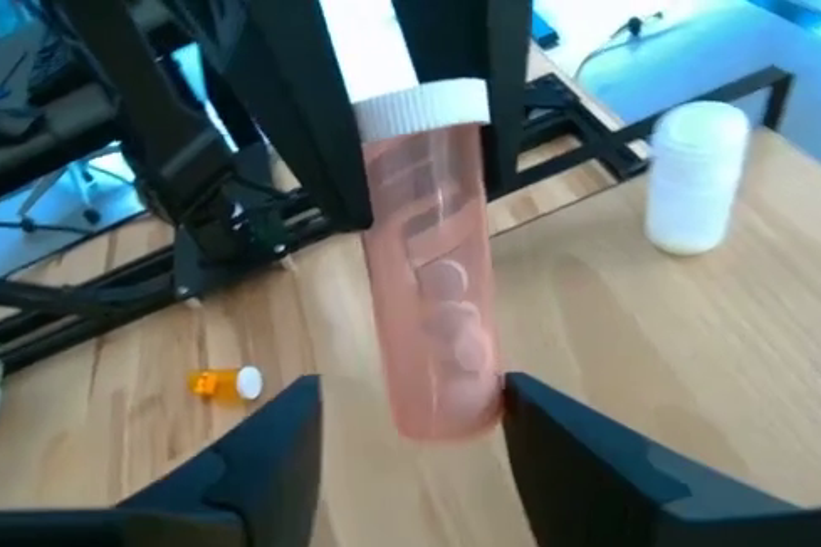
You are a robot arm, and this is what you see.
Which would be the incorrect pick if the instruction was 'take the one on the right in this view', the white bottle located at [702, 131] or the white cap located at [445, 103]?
the white cap
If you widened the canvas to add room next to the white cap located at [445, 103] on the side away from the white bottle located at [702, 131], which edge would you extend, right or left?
left
